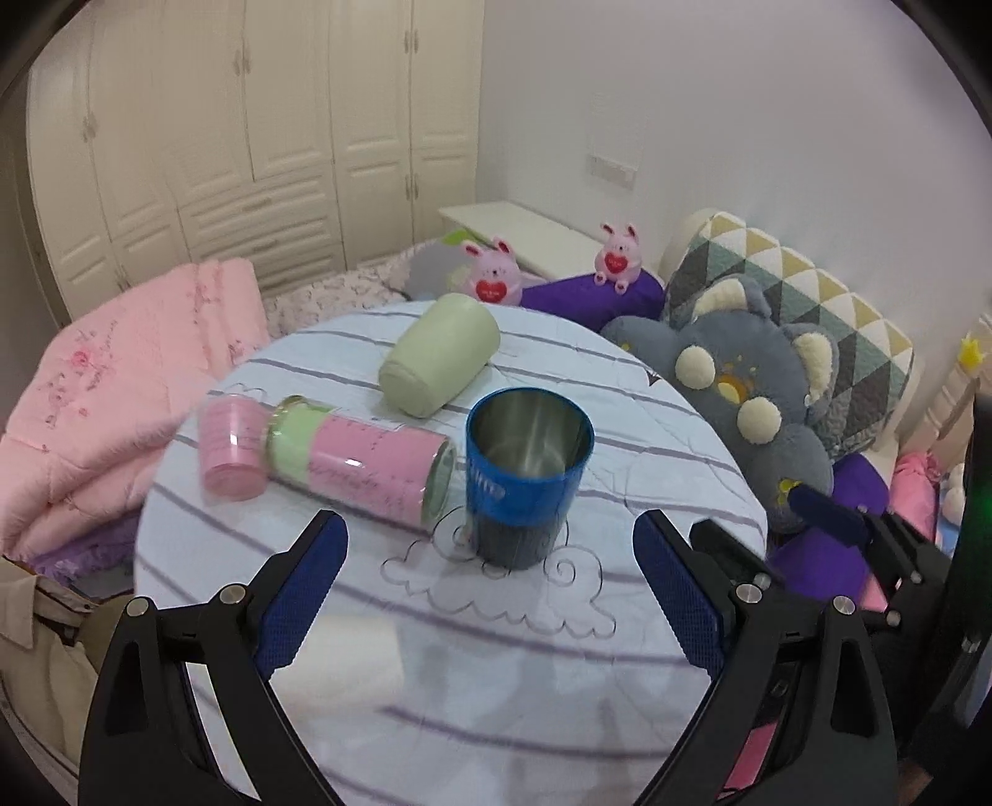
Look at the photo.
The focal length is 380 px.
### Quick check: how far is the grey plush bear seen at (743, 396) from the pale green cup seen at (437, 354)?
~645 mm.

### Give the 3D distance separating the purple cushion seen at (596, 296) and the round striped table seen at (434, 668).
~790 mm.

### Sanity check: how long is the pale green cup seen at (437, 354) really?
~127 mm.

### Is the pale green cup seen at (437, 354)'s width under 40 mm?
Nope.

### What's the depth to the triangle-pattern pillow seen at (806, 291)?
~618 mm.

